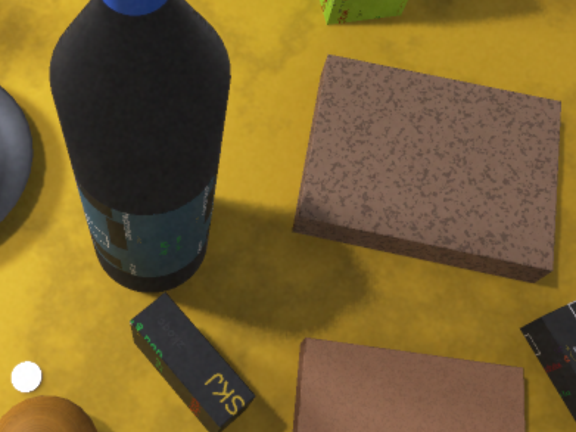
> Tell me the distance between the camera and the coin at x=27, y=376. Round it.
0.52 m.
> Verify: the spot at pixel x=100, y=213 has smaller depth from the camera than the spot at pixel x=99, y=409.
Yes.
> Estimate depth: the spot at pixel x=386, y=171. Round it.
0.59 m.
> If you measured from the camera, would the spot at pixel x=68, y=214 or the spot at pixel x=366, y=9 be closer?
The spot at pixel x=68, y=214.
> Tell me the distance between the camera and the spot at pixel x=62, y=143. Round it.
0.59 m.
